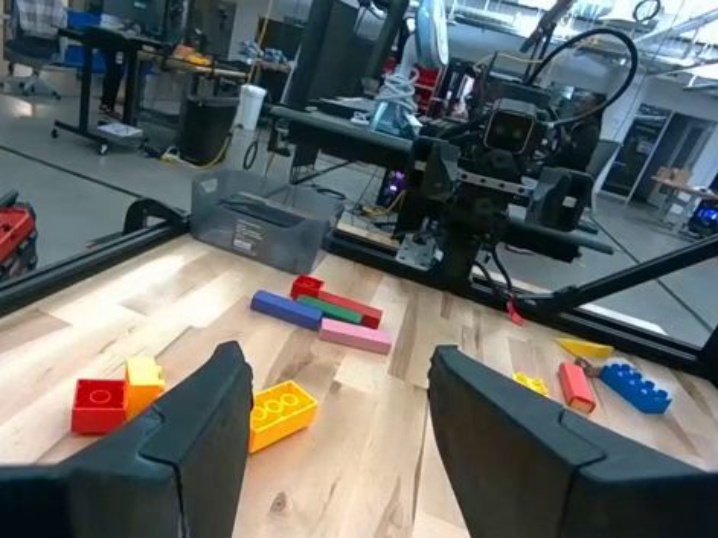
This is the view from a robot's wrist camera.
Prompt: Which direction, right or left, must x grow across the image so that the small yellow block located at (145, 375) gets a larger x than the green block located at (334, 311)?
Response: Left.

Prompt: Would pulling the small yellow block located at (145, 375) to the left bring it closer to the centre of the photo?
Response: No.

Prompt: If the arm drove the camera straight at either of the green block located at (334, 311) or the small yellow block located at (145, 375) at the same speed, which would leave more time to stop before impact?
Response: The green block.

